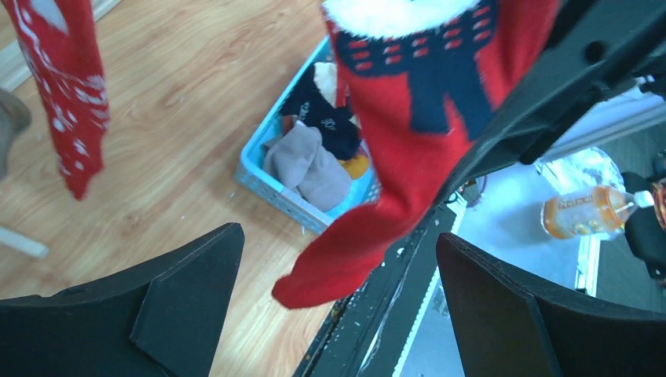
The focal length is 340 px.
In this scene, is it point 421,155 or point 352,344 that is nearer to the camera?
point 421,155

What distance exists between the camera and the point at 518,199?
806mm

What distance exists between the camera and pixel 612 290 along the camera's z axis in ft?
8.126

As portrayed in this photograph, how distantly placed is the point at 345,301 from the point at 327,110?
0.293 m

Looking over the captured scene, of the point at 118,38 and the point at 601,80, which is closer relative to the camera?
the point at 601,80

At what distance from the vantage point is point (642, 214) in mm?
1861

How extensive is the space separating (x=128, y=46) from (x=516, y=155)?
501 millimetres

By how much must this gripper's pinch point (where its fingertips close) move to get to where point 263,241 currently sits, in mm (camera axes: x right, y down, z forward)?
(-103, 50, 319)

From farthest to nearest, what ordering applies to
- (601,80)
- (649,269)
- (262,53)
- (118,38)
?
(649,269), (262,53), (118,38), (601,80)

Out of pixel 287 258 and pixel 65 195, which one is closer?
pixel 65 195

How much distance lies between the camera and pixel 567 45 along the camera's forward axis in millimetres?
126

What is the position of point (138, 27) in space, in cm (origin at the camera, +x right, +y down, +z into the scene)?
(-28.0, -23.1, 46.9)

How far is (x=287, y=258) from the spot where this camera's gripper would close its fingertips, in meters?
0.345

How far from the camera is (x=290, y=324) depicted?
45.3 cm

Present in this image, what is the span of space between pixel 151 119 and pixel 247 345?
315mm

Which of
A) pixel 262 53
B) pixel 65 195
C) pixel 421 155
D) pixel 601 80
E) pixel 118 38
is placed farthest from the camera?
pixel 262 53

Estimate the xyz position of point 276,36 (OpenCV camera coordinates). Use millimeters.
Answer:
(-108, -270, 586)

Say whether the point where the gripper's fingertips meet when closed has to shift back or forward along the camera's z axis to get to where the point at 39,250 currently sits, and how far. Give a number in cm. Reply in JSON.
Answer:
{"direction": "forward", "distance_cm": 18.0}

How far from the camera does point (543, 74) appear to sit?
0.418 feet

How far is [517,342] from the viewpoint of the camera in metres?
0.081

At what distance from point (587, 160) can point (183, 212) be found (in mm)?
938

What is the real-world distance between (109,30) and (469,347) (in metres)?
0.555

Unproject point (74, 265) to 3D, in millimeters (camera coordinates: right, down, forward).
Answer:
(-282, 78, 357)

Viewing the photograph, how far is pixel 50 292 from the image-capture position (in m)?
0.341

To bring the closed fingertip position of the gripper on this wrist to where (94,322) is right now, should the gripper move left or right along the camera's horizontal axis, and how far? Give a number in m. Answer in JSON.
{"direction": "left", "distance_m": 0.044}

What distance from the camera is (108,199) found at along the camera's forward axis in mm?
390

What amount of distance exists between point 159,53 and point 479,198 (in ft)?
2.112
